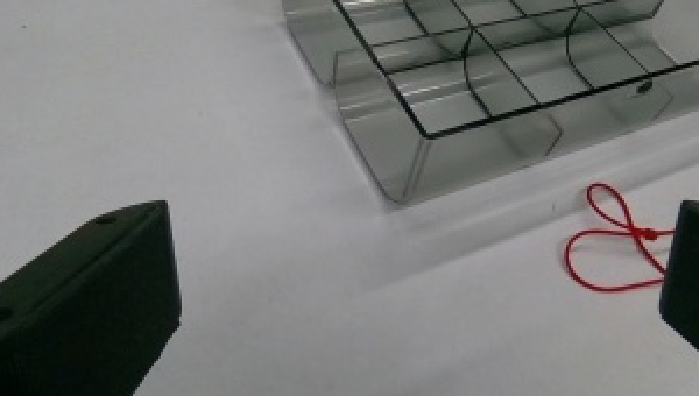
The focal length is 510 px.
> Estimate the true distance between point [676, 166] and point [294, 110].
16 centimetres
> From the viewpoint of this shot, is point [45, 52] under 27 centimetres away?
yes
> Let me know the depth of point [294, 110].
21 centimetres
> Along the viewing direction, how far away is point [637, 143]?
21 centimetres
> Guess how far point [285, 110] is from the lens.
20 centimetres
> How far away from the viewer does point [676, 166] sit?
20 centimetres
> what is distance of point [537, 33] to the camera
22 centimetres
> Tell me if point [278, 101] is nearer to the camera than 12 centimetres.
no
